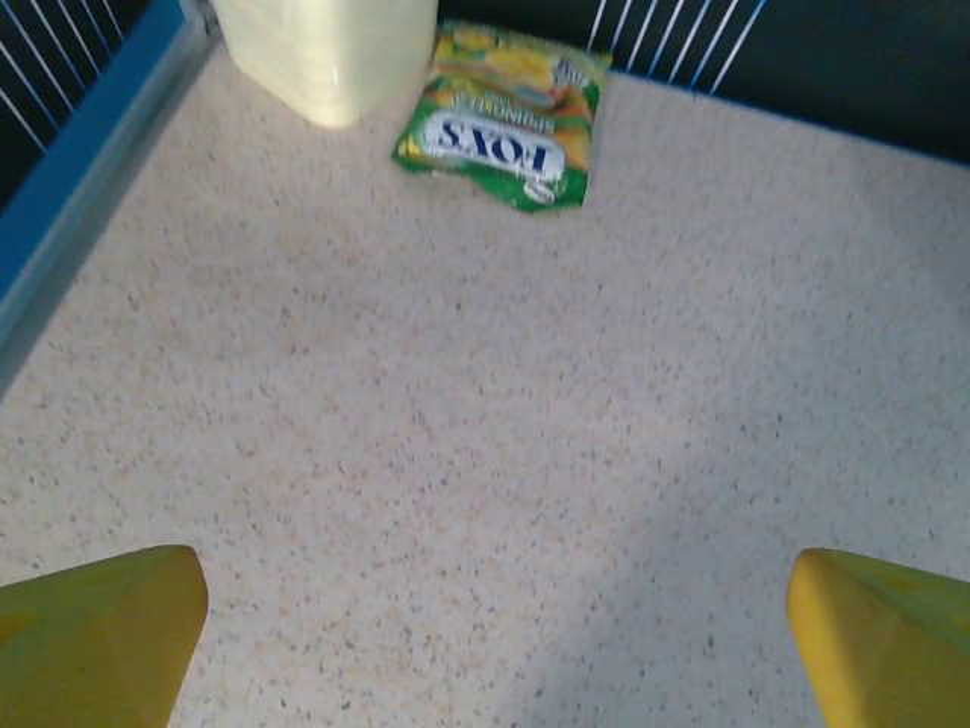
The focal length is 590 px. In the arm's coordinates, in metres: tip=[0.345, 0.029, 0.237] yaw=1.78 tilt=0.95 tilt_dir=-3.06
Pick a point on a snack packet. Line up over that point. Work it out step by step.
Snack packet: pixel (503, 117)
Spot straight below the gripper: (420, 632)
Offset right in the image ≈ 0.036 m
Offset up in the image ≈ 0.320 m
Image right, in the arm's axes = (cos(yaw), sin(yaw)) = (cos(1.78), sin(1.78)) = (-0.208, 0.978)
Image up, in the arm's axes = (-sin(yaw), cos(yaw)) = (-0.978, -0.208)
Move = offset right · image right + offset up · image up = 0.036 · (-0.208, 0.978) + 0.320 · (-0.978, -0.208) = (-0.320, -0.031) m
Goal = tip + move = (0.345, 0.029) + (-0.320, -0.031) = (0.025, -0.002) m
Length of the move = √((-0.320)² + (-0.031)²) = 0.321 m
Lined up to begin with (within 0.02 m)? 0.321 ≥ 0.02, so no
